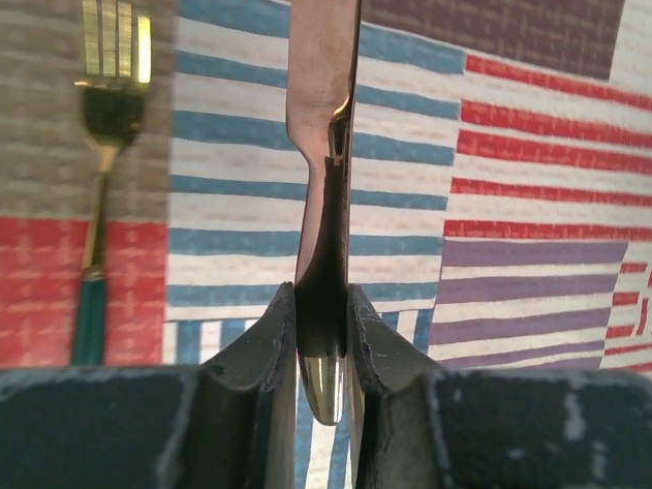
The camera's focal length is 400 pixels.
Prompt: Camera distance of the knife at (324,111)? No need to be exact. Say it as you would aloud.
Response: One hundred twenty millimetres.

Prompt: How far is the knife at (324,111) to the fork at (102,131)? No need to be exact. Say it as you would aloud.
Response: One hundred three millimetres.

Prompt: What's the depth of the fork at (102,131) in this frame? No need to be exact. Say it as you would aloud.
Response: One hundred sixty-six millimetres.

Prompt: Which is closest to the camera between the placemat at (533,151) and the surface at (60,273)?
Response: The surface at (60,273).

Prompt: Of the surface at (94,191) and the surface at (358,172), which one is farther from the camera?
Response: The surface at (358,172).

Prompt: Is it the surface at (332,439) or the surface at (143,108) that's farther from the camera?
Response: The surface at (332,439).

